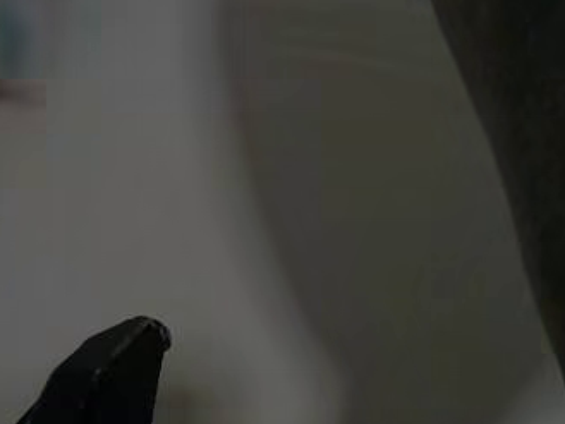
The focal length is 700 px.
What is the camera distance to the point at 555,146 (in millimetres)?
115

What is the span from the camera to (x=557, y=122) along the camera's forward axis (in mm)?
112

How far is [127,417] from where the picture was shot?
0.096 meters

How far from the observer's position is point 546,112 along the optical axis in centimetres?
11.4
